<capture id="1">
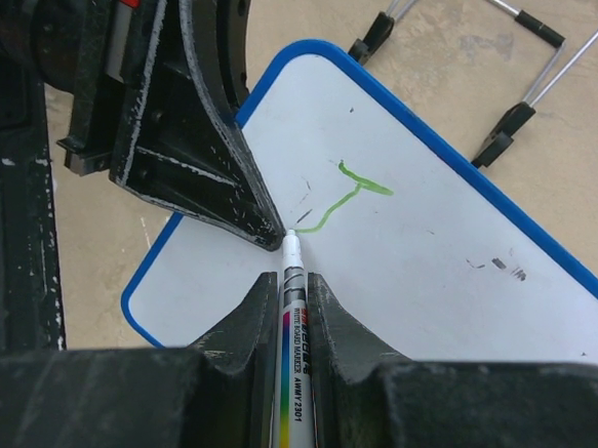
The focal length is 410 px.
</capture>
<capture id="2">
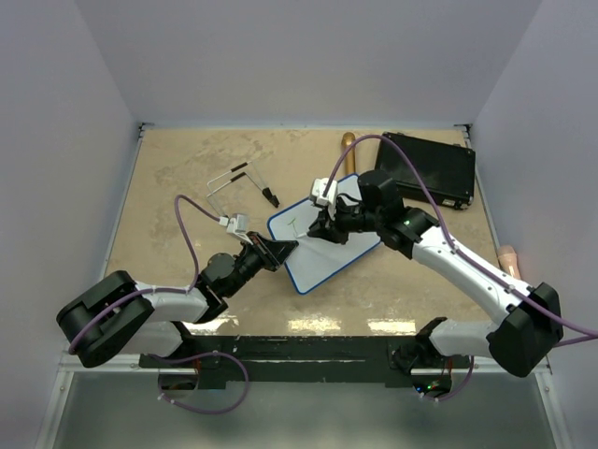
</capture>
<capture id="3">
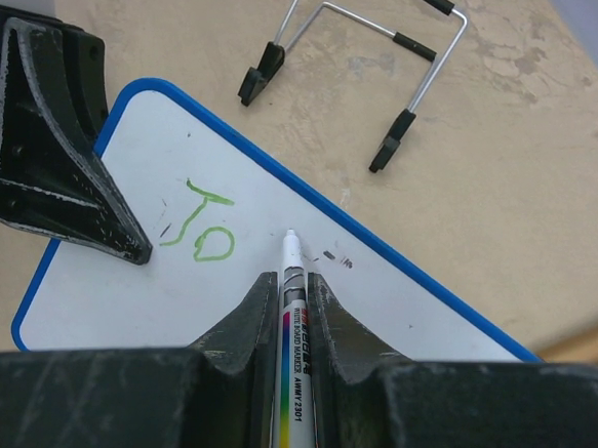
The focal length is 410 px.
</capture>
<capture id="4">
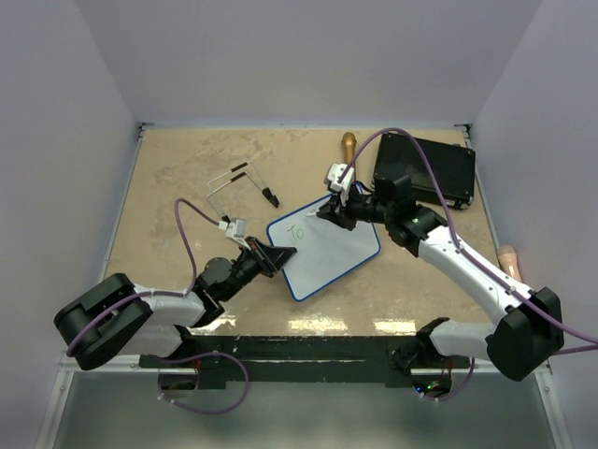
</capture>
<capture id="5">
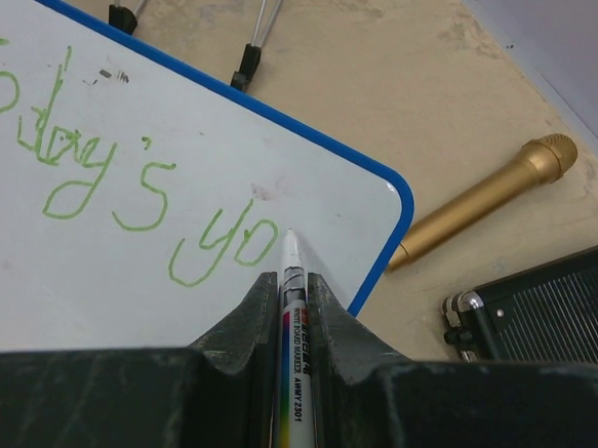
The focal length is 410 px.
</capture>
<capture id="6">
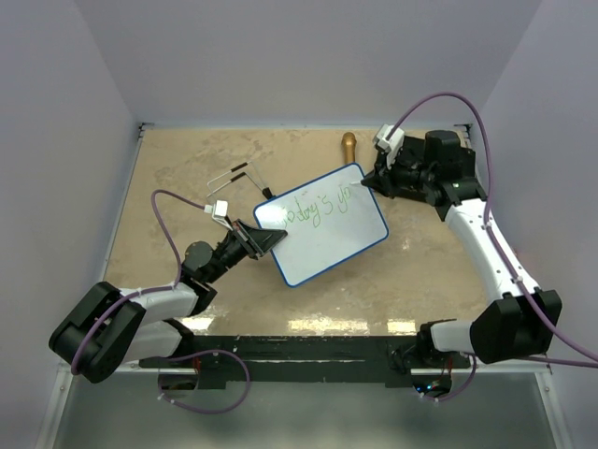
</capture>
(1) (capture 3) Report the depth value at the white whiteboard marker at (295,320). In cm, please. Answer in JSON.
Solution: {"value_cm": 12.4}
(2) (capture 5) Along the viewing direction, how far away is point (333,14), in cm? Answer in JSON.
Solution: {"value_cm": 48.9}
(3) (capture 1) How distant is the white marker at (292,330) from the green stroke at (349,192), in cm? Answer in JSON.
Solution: {"value_cm": 8.6}
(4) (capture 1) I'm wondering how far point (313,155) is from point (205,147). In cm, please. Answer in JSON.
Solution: {"value_cm": 5.1}
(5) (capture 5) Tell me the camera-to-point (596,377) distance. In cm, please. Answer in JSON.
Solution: {"value_cm": 3.5}
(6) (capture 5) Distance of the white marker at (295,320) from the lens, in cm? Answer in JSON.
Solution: {"value_cm": 12.1}
